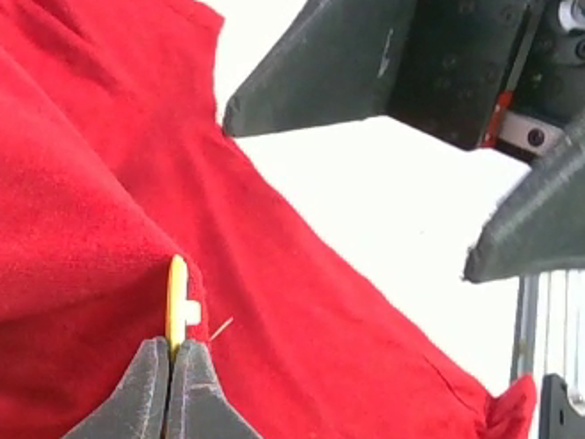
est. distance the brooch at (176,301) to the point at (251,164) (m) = 0.316
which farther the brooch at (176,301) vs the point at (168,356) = brooch at (176,301)
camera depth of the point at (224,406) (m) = 0.103
